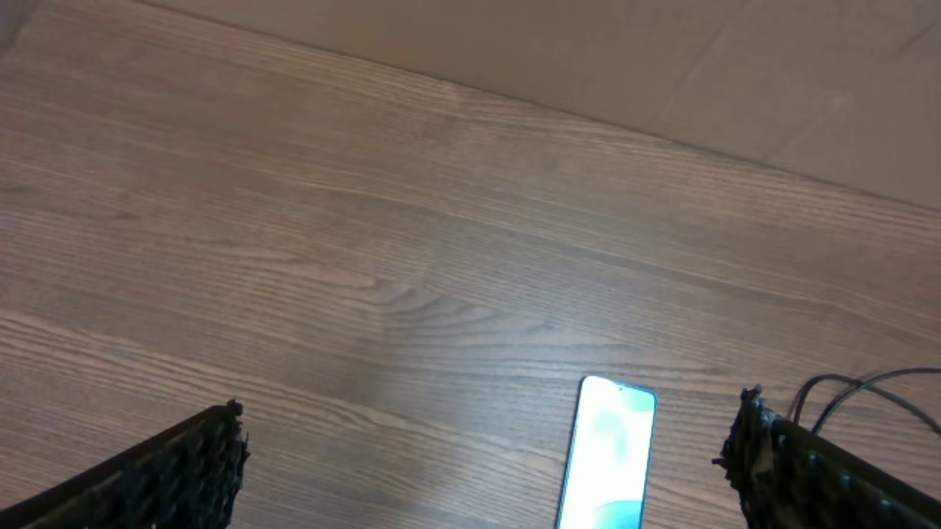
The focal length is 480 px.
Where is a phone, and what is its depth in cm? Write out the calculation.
Position in the image: (612, 434)
Endpoints: (571, 451), (648, 462)
Span in pixels = √((648 - 571)² + (462 - 451)²) = 78 px
Actual span ≈ 7.5 cm
Depth = focal length · actual span / span in pixels = 480 · 7.5 / 78 = 46.2 cm
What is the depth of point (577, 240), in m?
0.522
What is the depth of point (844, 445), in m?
0.478
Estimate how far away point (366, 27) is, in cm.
52.2
